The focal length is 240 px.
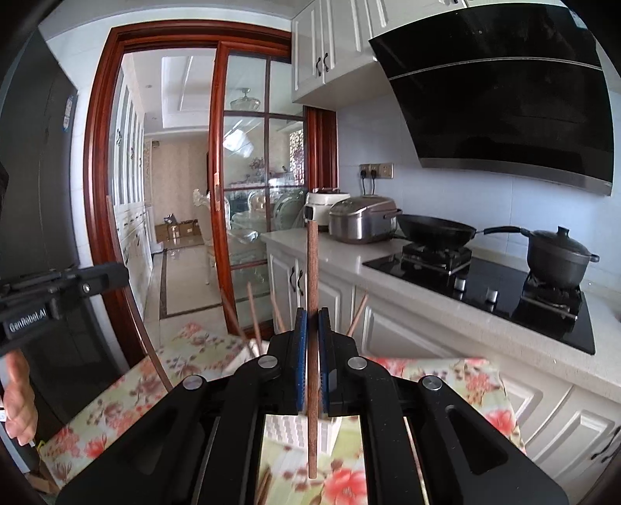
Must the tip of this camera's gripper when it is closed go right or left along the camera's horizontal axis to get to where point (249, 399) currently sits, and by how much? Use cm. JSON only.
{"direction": "left", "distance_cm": 2.0}

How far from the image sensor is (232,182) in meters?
1.395

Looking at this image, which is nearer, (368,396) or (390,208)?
(368,396)

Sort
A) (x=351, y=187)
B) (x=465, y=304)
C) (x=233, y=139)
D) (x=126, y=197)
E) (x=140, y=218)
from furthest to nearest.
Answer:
(x=140, y=218) > (x=126, y=197) > (x=351, y=187) > (x=233, y=139) > (x=465, y=304)

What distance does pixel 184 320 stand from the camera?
190.9 centimetres

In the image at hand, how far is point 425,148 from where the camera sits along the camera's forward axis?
0.889m

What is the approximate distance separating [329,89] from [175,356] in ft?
4.484

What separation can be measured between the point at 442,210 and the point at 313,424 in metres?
1.150

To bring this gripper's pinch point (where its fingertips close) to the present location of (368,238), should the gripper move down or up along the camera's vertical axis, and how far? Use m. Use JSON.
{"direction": "up", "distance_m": 0.120}

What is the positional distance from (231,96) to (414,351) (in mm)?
1652

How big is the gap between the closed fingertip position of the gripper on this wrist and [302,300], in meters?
1.036

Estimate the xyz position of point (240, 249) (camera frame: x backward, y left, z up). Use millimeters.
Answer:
(-1526, 468, 50)

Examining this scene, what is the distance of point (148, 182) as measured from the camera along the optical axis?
4091 mm

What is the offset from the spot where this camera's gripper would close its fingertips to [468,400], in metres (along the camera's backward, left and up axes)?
(-0.196, -0.299, -0.238)

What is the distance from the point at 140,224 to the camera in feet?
8.068

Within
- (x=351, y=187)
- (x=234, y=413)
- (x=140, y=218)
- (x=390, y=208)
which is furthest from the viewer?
(x=140, y=218)

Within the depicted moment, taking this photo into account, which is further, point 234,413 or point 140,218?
point 140,218

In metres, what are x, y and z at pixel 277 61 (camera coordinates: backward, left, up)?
(-1.279, 0.247, 1.389)

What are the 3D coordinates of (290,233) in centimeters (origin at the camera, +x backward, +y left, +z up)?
(-143.7, 12.9, 14.1)

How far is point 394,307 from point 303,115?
1.469 m

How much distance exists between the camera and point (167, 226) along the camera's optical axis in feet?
16.009

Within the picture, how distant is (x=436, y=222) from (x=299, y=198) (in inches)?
42.02

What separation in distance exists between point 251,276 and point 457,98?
154.1 centimetres

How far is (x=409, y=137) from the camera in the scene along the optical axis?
1081 mm

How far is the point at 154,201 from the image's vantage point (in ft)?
15.196

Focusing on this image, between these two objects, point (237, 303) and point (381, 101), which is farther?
point (237, 303)

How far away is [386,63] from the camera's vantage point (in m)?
0.700
